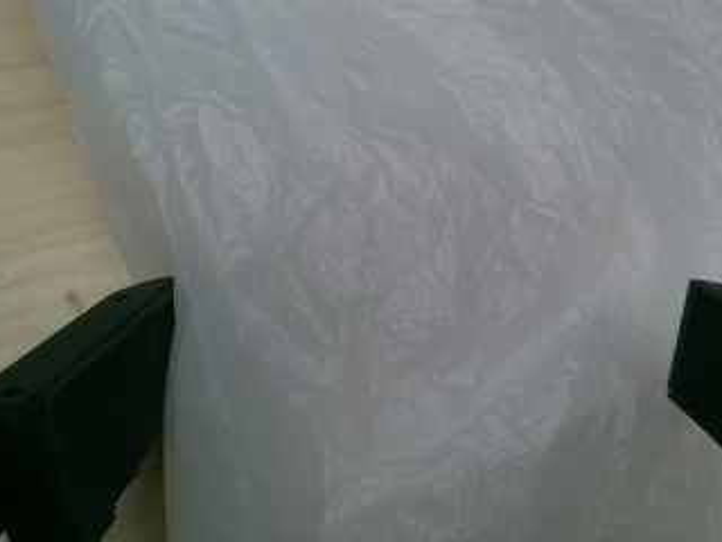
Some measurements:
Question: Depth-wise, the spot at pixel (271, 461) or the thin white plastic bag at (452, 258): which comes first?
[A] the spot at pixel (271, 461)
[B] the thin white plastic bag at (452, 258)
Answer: A

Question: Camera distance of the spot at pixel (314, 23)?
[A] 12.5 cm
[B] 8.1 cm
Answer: A

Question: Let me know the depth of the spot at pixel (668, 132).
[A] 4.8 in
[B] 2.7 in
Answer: A

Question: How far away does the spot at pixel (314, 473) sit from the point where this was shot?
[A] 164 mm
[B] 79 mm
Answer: B

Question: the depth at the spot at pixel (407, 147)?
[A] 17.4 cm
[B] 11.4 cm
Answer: B

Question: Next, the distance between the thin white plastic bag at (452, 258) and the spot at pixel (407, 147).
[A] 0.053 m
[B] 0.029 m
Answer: B

